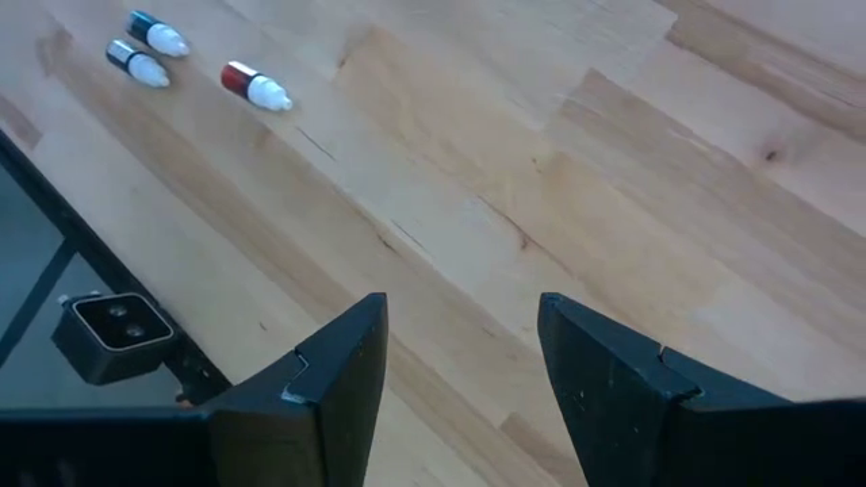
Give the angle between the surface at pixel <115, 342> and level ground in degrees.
about 83°
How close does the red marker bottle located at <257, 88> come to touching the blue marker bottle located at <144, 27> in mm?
about 53 mm
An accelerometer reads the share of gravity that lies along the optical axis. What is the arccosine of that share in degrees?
about 16°
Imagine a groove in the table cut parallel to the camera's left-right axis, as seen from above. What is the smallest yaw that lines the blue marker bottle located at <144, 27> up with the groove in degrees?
about 28°
